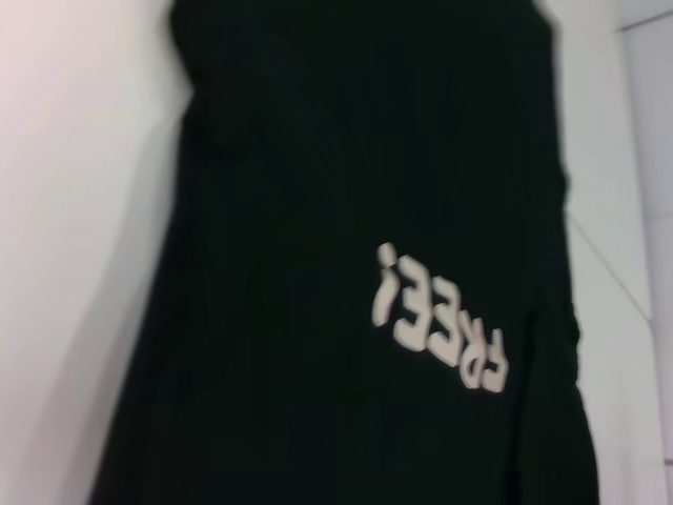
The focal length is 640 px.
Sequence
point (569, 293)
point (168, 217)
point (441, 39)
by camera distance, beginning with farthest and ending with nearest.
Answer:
point (569, 293), point (441, 39), point (168, 217)

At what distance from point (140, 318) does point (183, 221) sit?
40 mm

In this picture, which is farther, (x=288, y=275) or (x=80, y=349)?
(x=288, y=275)

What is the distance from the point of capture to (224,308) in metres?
0.24

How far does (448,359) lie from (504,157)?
0.23 meters

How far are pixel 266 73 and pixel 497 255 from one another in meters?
0.29

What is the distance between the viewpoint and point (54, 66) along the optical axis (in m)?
0.21

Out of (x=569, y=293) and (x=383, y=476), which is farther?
(x=569, y=293)

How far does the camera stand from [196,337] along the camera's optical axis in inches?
9.01

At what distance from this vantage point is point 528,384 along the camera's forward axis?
0.51 metres

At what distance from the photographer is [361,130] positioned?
1.178 feet

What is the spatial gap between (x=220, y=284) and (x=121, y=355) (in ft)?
0.15

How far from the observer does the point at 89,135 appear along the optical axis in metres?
0.21

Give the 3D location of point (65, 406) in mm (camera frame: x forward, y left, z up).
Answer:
(191, 78, -44)

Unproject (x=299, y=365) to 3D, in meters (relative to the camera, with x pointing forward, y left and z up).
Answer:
(0.275, 0.013, -0.047)

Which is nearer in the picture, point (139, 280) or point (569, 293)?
point (139, 280)

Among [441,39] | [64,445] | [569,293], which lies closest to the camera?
[64,445]

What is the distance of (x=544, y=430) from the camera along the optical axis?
51.4cm

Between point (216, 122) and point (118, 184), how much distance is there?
1.97 inches

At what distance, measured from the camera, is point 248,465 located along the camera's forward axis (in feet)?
0.80

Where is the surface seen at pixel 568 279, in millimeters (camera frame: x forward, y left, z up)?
(641, -237, -22)

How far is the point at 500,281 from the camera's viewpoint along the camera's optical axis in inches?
19.53

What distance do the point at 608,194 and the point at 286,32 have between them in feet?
2.35
